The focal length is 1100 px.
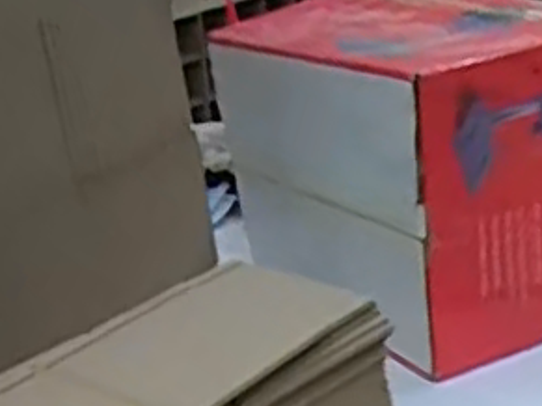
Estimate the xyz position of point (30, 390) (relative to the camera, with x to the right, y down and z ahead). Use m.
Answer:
(-0.122, 0.095, 0.557)

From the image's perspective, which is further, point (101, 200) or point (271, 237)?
point (271, 237)

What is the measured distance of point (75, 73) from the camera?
2.483 feet

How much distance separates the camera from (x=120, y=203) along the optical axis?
857 millimetres

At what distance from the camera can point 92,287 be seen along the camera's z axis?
872 mm

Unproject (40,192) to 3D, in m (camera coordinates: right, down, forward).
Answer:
(-0.161, -0.007, 0.768)

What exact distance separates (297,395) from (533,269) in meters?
0.385

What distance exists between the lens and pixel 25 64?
0.699 meters

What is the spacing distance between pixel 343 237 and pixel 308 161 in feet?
0.291

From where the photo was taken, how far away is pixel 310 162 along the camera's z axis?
966mm

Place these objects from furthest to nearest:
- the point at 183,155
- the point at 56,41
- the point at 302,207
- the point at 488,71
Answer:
the point at 302,207, the point at 183,155, the point at 488,71, the point at 56,41

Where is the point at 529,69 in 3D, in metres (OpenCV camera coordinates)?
(0.197, -0.101, 0.834)

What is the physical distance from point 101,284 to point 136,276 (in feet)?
0.126

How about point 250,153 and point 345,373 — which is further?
point 250,153

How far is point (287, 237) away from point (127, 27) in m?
0.329

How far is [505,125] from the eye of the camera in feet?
2.720

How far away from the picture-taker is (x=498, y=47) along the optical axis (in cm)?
83.9

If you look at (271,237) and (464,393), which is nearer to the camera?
(464,393)

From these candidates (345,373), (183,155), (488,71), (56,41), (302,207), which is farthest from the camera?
(302,207)

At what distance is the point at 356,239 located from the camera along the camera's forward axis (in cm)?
100.3

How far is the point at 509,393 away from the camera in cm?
91.1

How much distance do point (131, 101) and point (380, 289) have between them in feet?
1.053

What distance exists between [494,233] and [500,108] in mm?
100
